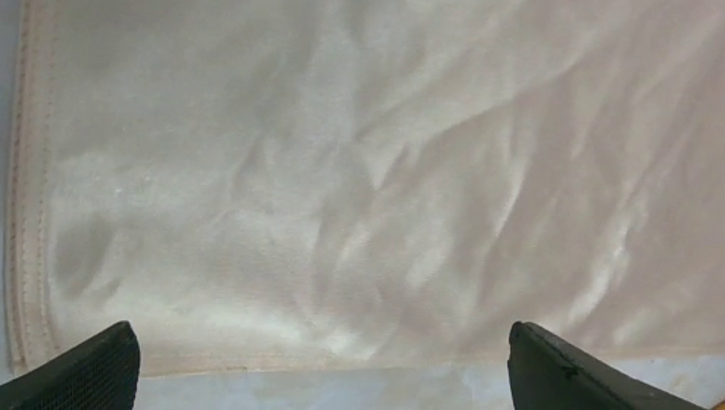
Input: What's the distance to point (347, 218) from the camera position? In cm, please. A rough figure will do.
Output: I'd say 22cm.
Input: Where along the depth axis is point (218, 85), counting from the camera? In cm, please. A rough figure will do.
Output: 18cm.
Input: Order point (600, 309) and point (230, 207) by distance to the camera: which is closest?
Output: I'd say point (230, 207).
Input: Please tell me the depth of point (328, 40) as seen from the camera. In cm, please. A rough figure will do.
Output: The camera is 19cm from point (328, 40).
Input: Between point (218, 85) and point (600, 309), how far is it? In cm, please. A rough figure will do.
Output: Close to 22cm.
